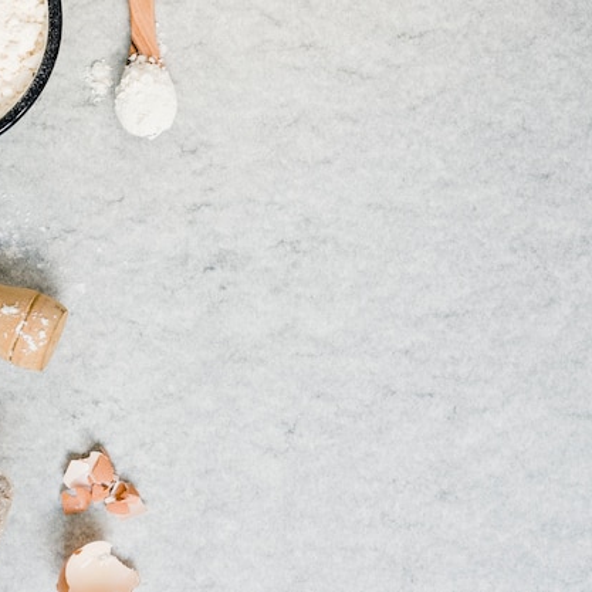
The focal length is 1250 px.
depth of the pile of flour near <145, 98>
It's about 23.8 in away.

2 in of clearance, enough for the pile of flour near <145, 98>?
yes

